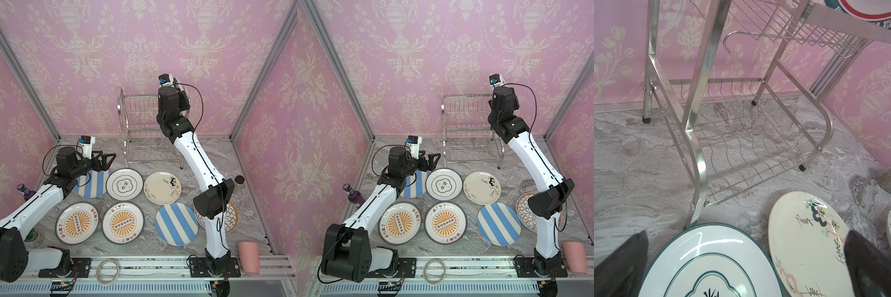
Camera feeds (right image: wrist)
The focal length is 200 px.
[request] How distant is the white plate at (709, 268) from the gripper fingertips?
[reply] Approx. 25.1 cm
